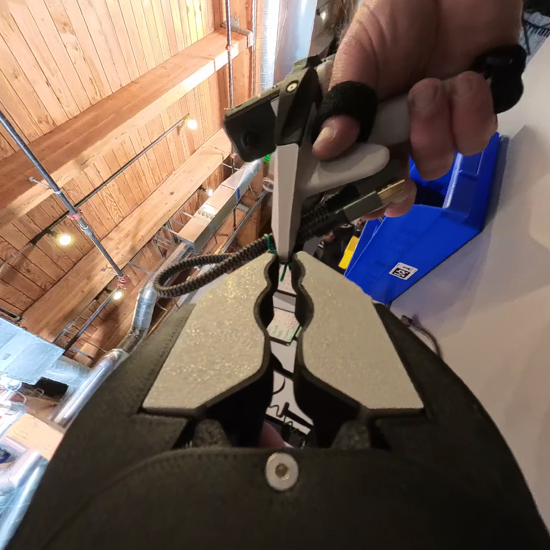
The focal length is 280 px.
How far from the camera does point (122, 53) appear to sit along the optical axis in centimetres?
267.2

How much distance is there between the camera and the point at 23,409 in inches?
87.51

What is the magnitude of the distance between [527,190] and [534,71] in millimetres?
250

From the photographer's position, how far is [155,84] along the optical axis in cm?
289.4

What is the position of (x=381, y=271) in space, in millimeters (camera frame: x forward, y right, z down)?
(454, 177, -5)

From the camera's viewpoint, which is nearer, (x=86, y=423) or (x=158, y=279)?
(x=86, y=423)

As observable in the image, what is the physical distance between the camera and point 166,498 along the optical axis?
4.6 cm

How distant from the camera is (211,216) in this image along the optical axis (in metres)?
3.973

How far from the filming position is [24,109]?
2177 mm

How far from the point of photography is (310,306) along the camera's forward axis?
0.093 metres

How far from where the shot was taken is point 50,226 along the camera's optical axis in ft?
8.862

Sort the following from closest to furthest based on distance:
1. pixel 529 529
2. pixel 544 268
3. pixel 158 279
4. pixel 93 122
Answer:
pixel 529 529, pixel 158 279, pixel 544 268, pixel 93 122

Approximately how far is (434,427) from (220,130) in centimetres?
516.3

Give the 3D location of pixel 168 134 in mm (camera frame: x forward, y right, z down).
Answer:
(3661, -1360, -1799)

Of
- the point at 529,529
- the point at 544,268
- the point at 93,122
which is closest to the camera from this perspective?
the point at 529,529

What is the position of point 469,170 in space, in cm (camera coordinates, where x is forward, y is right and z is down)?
(32.4, 23.2, -12.3)

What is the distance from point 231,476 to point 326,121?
0.506ft

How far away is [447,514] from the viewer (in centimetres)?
4.2

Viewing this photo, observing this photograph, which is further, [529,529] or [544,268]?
[544,268]

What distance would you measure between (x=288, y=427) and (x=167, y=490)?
6.923 ft

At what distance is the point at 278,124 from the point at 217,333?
0.125 meters

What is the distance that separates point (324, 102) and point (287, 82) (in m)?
0.030

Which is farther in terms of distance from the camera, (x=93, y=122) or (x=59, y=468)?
(x=93, y=122)
